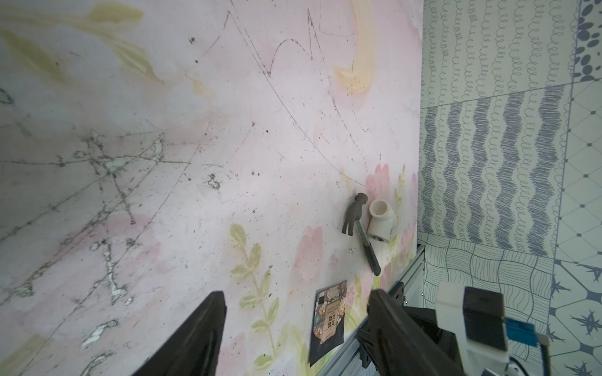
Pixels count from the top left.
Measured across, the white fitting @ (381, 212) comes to 1.5 in.
